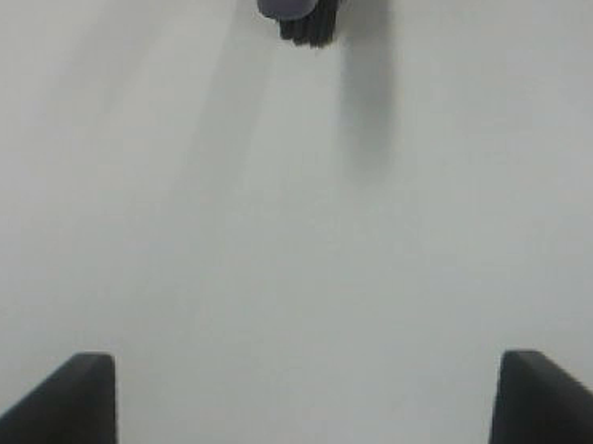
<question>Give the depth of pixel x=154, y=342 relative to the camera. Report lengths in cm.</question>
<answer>39.0 centimeters</answer>
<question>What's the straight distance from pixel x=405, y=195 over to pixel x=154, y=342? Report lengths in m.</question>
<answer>0.155 meters</answer>
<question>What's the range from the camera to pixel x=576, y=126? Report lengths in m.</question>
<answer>0.464 meters</answer>
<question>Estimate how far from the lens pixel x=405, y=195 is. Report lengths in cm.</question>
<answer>43.8 centimeters</answer>
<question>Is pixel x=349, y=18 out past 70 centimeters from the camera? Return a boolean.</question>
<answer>False</answer>
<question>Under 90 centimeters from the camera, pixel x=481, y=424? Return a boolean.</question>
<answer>True</answer>
